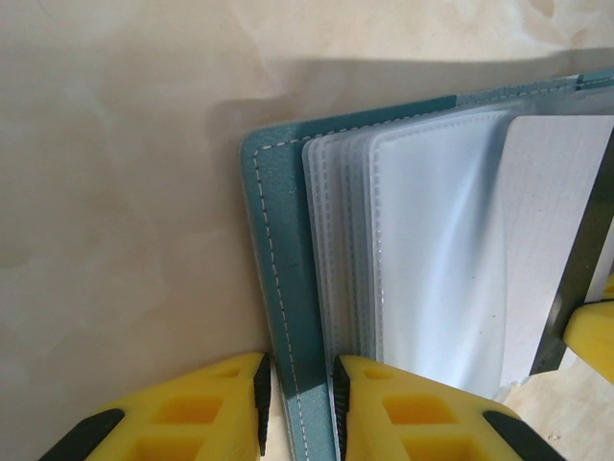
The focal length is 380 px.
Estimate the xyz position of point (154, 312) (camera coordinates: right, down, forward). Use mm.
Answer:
(-30, 16, 78)

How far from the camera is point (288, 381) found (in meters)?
0.093

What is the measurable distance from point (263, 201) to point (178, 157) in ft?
0.061

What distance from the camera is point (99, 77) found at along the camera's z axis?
0.064m

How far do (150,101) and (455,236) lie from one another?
0.234ft

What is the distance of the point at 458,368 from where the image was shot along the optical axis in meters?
0.105

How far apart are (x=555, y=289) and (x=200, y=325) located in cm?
10.3

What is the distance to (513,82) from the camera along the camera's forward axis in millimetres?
107

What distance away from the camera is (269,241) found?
8.1 cm

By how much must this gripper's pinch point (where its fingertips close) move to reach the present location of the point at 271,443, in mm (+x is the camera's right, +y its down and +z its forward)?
(-9, 22, 7)

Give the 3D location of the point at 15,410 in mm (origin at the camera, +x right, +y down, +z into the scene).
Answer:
(-54, 34, 71)

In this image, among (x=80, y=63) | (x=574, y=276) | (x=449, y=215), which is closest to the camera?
(x=80, y=63)

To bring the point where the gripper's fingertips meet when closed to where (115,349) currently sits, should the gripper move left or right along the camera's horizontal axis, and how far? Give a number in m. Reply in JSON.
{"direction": "left", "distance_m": 0.039}

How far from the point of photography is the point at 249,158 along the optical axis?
0.247ft

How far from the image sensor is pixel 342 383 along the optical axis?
0.082m

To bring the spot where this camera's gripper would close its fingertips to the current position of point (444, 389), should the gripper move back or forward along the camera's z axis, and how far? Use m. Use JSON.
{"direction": "back", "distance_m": 0.023}

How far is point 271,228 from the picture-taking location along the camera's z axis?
0.262 feet

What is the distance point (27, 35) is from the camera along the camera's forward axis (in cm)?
5.8

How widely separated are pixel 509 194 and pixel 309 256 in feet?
0.170

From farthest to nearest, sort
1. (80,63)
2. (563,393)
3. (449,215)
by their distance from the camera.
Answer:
(563,393) > (449,215) > (80,63)

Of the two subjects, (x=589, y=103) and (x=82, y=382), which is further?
(x=589, y=103)

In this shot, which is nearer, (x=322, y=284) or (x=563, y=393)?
(x=322, y=284)

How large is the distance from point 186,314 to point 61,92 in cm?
4.8

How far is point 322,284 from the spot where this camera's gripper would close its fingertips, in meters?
0.024

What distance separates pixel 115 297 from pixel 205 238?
0.068 ft

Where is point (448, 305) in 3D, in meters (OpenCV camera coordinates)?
(0.037, 0.018, 0.095)
